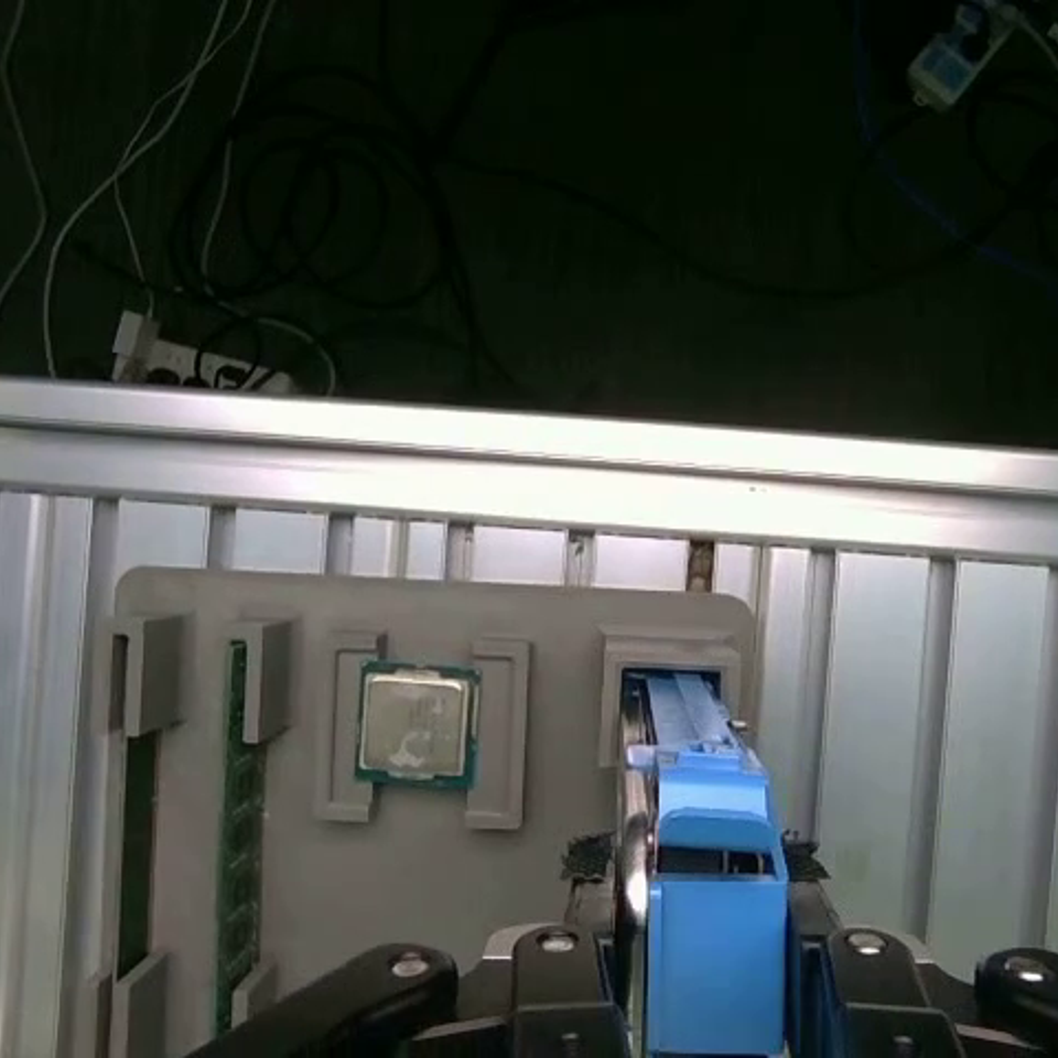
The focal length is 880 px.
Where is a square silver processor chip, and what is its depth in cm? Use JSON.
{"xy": [415, 710], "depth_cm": 26.5}
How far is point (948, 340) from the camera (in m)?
1.12
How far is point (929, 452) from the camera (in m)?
0.28
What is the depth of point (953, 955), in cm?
28.6
